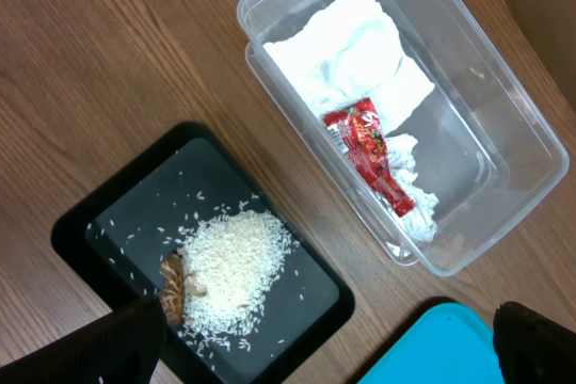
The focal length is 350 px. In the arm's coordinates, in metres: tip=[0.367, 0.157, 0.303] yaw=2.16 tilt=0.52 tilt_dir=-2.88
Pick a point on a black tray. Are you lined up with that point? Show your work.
Black tray: at (185, 166)
Going straight down, the gripper lands at: (282, 232)
Offset right in the picture ~ -0.109 m
Offset up in the picture ~ 0.073 m
Picture right, in the arm's axes = (cos(yaw), sin(yaw)) = (cos(2.16), sin(2.16)) = (-0.556, 0.831)
Picture up, in the arm's axes = (-sin(yaw), cos(yaw)) = (-0.831, -0.556)
Move = offset right * picture right + offset up * picture up = -0.109 * (-0.556, 0.831) + 0.073 * (-0.831, -0.556) = (0.000, -0.131) m
New position = tip + move = (0.367, 0.157) + (0.000, -0.131) = (0.367, 0.026) m
Distance to move = sqrt(0.000**2 + (-0.131)**2) = 0.131 m
Lined up (within 0.02 m)? 0.131 >= 0.02, so no
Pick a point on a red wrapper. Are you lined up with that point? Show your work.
Red wrapper: at (353, 123)
Going straight down, the gripper lands at: (282, 232)
Offset right in the picture ~ 0.073 m
Offset up in the picture ~ 0.121 m
Picture right, in the arm's axes = (cos(yaw), sin(yaw)) = (cos(2.16), sin(2.16)) = (-0.556, 0.831)
Picture up, in the arm's axes = (-sin(yaw), cos(yaw)) = (-0.831, -0.556)
Move = offset right * picture right + offset up * picture up = 0.073 * (-0.556, 0.831) + 0.121 * (-0.831, -0.556) = (-0.141, -0.007) m
New position = tip + move = (0.367, 0.157) + (-0.141, -0.007) = (0.226, 0.150) m
Distance to move = sqrt((-0.141)**2 + (-0.007)**2) = 0.141 m
Lined up (within 0.02 m)? 0.141 >= 0.02, so no
